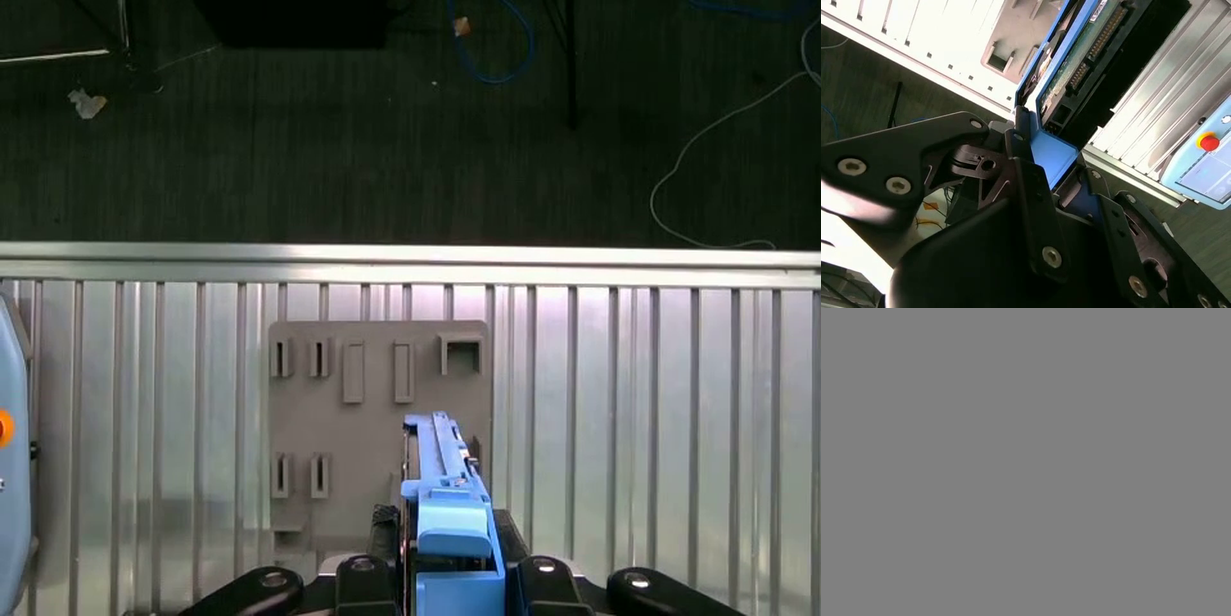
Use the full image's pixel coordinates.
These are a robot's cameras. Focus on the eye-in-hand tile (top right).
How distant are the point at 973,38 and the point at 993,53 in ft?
0.140

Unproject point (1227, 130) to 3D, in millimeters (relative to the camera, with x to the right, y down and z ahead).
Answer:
(383, -42, 475)

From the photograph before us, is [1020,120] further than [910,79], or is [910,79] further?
[910,79]

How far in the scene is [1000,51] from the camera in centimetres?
43.3

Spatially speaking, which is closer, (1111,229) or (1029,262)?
(1029,262)

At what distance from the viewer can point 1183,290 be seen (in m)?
0.088

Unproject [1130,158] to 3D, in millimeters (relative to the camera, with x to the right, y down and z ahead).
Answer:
(233, 13, 559)

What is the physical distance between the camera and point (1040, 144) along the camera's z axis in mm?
135

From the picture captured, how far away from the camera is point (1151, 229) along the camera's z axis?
11.1 cm

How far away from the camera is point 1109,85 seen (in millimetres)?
123

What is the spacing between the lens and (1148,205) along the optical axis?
173.7 cm

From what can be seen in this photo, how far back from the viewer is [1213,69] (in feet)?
1.513

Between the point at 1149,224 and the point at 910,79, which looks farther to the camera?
the point at 910,79

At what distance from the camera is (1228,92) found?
482 mm

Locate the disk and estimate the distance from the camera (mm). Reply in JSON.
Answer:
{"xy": [1078, 63], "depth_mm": 126}

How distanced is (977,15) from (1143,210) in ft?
1.349

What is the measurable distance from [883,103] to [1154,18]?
4.927 ft

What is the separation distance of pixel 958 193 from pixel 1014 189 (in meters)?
1.216

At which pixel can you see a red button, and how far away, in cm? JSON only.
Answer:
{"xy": [1209, 141], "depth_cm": 46.7}
